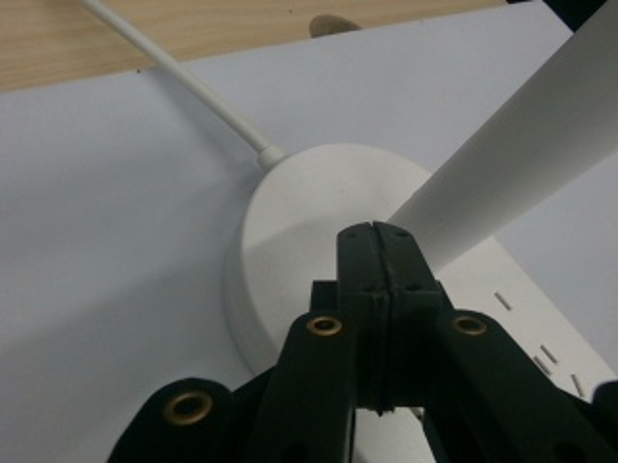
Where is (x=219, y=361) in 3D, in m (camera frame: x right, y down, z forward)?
(-0.029, 0.042, 0.136)

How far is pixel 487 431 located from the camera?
0.05 metres

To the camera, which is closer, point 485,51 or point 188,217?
point 188,217

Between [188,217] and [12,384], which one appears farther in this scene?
[188,217]

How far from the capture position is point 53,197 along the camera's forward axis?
5.61 inches

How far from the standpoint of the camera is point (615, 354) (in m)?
0.20

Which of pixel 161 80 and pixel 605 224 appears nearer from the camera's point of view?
pixel 161 80

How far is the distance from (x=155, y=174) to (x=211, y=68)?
0.07 m

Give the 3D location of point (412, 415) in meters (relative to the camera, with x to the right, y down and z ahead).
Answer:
(0.025, 0.044, 0.098)

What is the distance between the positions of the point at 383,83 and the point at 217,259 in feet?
0.49

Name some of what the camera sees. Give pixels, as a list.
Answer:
- white cord (184,81)

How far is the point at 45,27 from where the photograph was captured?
0.20 meters

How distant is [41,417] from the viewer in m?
0.11

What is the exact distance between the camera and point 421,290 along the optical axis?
75 mm

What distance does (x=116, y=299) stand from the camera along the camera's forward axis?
5.29 inches

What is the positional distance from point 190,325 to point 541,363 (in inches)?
4.76

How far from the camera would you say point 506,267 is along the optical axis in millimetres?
158

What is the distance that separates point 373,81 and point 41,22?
0.17 meters
